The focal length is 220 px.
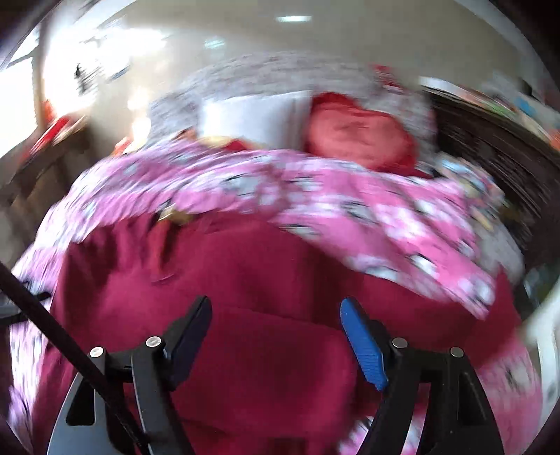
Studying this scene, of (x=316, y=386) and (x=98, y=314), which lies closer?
(x=316, y=386)

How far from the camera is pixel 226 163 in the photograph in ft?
1.390

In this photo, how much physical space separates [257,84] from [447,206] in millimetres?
782

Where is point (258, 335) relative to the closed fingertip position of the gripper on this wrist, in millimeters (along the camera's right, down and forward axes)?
(-14, 32, 17)

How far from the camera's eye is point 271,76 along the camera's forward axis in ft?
2.188

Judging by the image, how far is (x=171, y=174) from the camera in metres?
0.390

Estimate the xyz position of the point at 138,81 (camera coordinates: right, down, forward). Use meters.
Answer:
(-0.906, -1.052, 0.893)

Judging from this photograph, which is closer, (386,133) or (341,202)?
(341,202)

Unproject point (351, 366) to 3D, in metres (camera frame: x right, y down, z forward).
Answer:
(0.055, 0.091, 0.130)

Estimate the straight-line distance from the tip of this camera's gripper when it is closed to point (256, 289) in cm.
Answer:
5.7

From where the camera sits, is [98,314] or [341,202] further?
[341,202]

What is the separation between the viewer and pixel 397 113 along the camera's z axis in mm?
651

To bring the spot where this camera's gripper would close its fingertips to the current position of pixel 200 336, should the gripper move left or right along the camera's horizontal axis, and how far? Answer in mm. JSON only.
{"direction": "left", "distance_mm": 35}

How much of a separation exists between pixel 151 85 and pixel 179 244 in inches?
54.81

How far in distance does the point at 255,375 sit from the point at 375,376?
95 mm

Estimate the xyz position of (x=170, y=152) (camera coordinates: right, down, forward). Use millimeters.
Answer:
(-252, -211, 438)

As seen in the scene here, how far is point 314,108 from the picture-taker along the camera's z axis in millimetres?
685

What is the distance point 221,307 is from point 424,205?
1.364ft

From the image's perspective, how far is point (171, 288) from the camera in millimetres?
191

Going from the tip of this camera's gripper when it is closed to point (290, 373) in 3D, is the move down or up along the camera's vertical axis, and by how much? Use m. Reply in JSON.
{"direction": "down", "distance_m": 0.057}

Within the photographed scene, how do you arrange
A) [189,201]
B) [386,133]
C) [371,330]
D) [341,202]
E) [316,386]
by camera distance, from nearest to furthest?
[371,330]
[316,386]
[189,201]
[341,202]
[386,133]

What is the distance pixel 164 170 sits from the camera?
1.293 ft

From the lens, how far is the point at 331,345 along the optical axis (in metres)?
0.143

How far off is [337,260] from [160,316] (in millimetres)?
185

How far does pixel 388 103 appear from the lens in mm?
651

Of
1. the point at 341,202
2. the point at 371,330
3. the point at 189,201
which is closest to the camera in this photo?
the point at 371,330

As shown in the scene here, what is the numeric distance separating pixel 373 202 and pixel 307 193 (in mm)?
111
